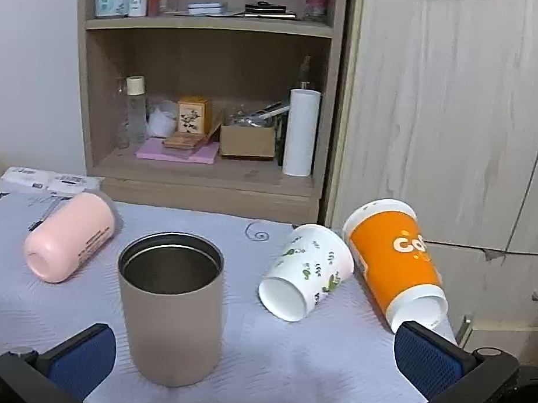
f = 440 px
1. A gripper starting at the camera moves straight at a fixed speed. Which of the pink cup at 70,244 or the beige steel tumbler takes less time to reach?
the beige steel tumbler
2. Relative to the beige steel tumbler, does the pink cup at 70,244 belong to the background or the foreground of the shot?
the background
3. If this photo were cut into a left photo and a right photo, which one, right or left, would the beige steel tumbler mostly fit into?
left
4. Moving a pointer rightward across the image, is the beige steel tumbler reached after the white floral cup at 306,274?
no
5. After mirroring the image left-to-right, would the orange cup at 397,265 sit to the right or left of the white floral cup at 306,274?
left
